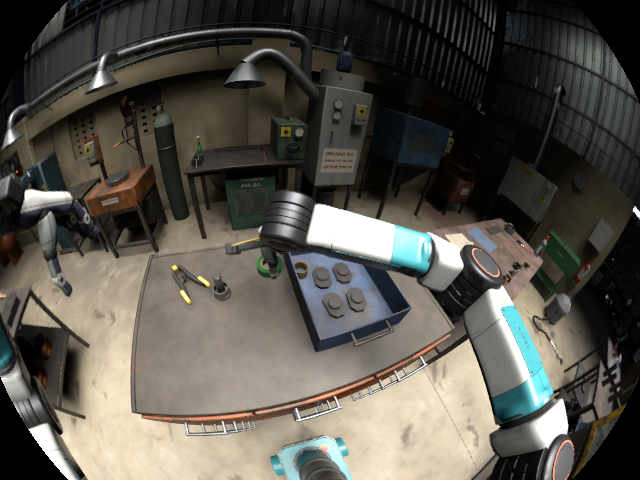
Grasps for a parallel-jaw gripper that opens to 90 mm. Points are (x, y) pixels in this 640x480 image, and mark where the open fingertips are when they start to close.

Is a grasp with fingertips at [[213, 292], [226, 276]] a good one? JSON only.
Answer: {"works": true}

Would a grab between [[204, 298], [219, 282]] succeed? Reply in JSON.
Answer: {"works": false, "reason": "finger_hits_object"}

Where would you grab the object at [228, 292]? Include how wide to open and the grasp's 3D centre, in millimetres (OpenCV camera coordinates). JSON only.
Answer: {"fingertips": [[208, 282], [229, 285]], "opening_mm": 65, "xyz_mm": [-276, 120, 517]}

